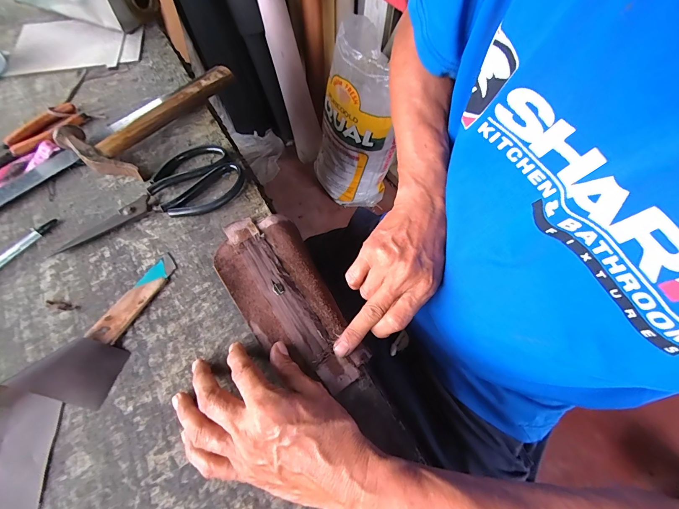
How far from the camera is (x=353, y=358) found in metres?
0.299

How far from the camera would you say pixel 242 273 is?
0.342m

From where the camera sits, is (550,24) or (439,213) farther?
(439,213)

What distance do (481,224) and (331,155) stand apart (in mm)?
1032

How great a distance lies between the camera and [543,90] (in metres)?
0.212

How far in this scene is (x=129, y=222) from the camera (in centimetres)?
37.3

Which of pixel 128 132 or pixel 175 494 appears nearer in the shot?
pixel 175 494

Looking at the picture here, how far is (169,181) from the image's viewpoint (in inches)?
15.63

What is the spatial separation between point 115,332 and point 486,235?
1.136 ft

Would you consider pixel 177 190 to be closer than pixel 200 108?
Yes

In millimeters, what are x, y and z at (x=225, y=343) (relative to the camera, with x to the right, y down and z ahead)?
(-107, 84, 308)

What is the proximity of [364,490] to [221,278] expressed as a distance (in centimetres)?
22.4

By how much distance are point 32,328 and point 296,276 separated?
25.8 cm

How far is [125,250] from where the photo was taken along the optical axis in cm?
36.0

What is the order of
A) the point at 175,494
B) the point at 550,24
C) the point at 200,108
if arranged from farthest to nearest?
the point at 200,108 → the point at 175,494 → the point at 550,24

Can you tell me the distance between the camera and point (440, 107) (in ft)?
1.134

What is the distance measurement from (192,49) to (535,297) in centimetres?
159.2

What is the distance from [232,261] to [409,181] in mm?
200

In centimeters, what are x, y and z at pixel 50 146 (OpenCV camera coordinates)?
(-37.5, -14.0, 42.6)

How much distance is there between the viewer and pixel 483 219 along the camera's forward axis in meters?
0.276

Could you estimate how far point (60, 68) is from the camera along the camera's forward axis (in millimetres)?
530

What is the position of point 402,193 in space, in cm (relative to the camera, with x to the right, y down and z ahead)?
(6.3, -6.1, 32.5)

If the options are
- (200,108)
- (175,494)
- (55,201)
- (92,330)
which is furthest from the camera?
(200,108)
